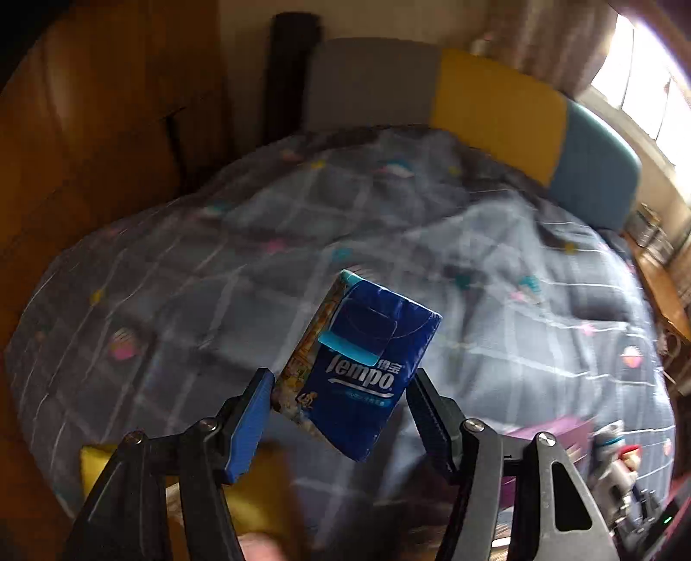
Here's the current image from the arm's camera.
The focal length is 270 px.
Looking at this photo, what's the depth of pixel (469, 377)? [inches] 11.4 in
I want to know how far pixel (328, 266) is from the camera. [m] 0.348 m
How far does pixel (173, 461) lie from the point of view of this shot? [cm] 5.6 cm
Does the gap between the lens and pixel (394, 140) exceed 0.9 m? no
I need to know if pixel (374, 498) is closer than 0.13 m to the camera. no
